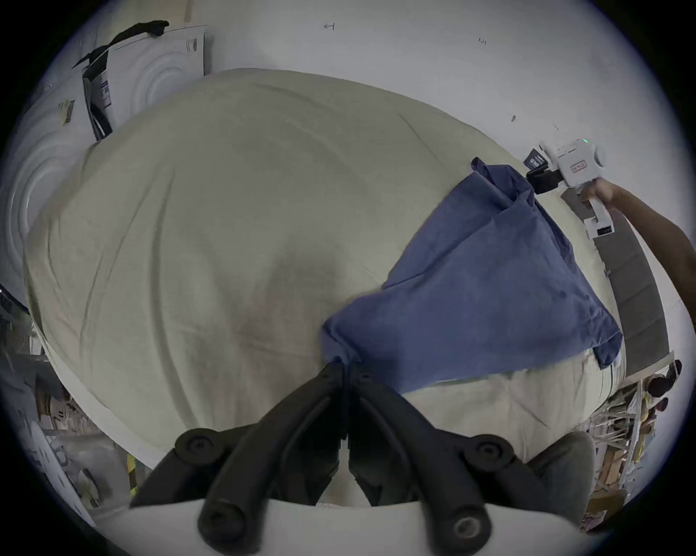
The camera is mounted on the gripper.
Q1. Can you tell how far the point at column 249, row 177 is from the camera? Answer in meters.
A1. Around 0.174 meters

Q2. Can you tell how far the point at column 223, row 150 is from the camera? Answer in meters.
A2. Around 0.188 meters

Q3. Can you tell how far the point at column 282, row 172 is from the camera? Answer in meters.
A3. Around 0.186 meters

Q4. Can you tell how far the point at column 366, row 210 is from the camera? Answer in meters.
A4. Around 0.185 meters

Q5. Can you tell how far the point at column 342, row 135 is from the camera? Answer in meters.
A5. Around 0.250 meters

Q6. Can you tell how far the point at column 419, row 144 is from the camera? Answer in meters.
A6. Around 0.307 meters

